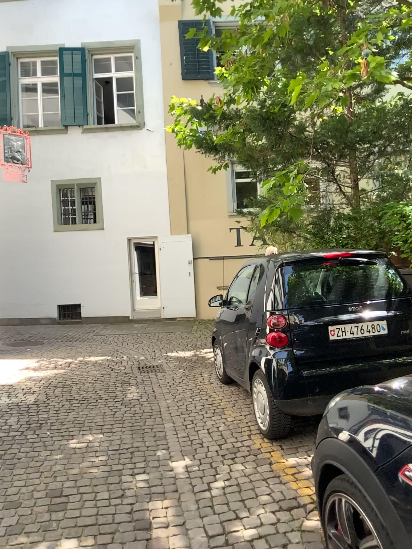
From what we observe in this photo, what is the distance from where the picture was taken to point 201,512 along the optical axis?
271 cm

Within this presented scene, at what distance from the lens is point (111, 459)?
353cm

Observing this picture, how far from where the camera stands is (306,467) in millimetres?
3170

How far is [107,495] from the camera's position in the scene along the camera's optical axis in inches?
116

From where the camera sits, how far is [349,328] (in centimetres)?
367

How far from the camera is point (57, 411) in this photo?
4.67m

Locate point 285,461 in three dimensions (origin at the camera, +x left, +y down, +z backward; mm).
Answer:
(-568, 1360, -3305)

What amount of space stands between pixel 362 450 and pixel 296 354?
6.13 feet

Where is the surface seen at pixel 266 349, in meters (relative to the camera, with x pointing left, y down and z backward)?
(-0.49, 0.63, -3.77)

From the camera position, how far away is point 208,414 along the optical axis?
4512mm

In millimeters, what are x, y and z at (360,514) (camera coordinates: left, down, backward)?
(-562, 884, -1672)

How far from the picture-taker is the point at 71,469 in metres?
3.34

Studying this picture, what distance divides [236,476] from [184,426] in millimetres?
1144

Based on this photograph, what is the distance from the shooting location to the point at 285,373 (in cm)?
350
